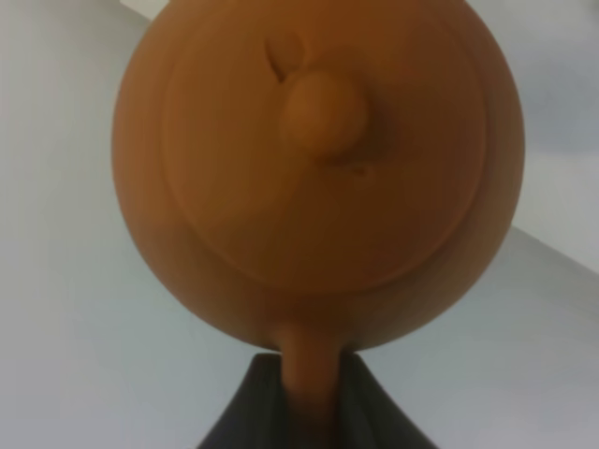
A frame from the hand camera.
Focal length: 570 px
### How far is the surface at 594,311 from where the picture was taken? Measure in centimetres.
Maybe 25.9 cm.

